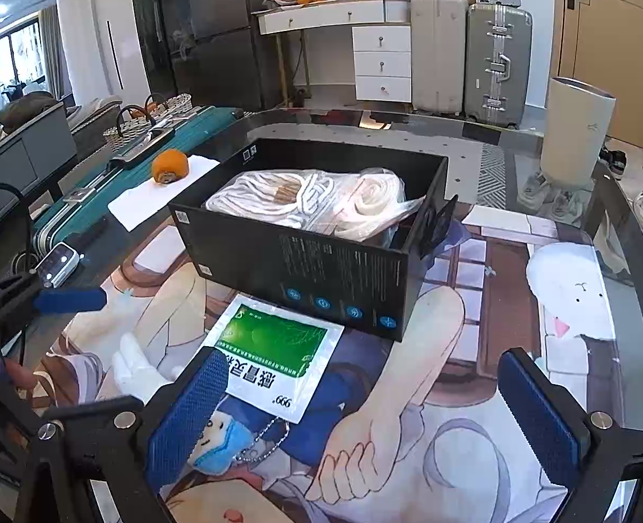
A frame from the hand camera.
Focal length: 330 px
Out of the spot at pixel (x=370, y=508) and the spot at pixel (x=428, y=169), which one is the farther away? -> the spot at pixel (x=428, y=169)
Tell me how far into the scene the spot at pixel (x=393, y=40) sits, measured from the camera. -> 1.484 m
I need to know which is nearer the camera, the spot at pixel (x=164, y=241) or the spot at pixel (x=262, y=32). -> the spot at pixel (x=164, y=241)
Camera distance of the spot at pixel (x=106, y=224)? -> 0.381 m
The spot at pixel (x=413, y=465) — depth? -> 0.139 m
